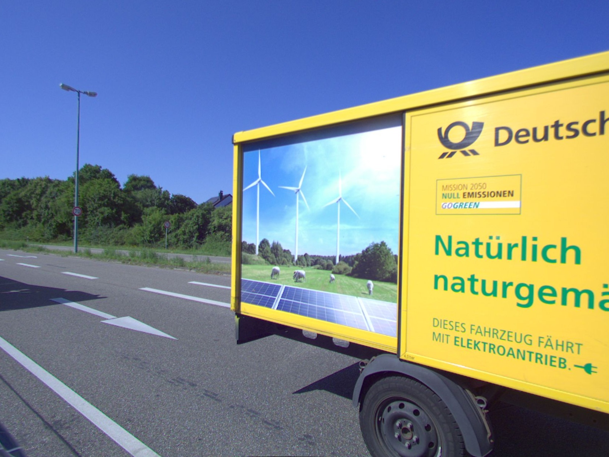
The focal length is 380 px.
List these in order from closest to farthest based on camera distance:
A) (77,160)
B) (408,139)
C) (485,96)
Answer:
(485,96) → (408,139) → (77,160)

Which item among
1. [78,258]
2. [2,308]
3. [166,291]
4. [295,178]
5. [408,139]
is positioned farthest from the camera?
[78,258]

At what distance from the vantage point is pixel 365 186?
94.5 inches

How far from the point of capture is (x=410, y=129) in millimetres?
2185

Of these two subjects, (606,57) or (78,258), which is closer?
(606,57)

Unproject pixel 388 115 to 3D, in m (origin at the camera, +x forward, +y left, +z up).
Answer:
(2.29, -0.49, 0.65)

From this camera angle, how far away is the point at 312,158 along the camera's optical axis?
2.70m

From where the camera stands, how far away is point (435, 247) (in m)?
2.12

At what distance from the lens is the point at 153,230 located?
139ft

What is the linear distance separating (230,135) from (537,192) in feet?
7.32

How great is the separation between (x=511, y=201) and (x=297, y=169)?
1423 mm

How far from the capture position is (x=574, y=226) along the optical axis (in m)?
1.74

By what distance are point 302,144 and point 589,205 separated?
1.71 metres

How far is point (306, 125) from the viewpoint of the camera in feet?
8.65

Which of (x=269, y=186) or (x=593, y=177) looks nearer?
(x=593, y=177)

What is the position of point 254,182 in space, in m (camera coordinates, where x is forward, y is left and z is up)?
(3.09, 0.41, 0.37)

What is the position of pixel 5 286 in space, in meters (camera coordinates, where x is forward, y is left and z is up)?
(10.34, 8.50, -1.59)

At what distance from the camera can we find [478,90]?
194 centimetres

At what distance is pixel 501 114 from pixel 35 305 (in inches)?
352

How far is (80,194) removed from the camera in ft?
169

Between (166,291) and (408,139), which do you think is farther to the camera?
(166,291)

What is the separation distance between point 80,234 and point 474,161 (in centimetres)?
6486

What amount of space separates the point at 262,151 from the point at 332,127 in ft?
2.24
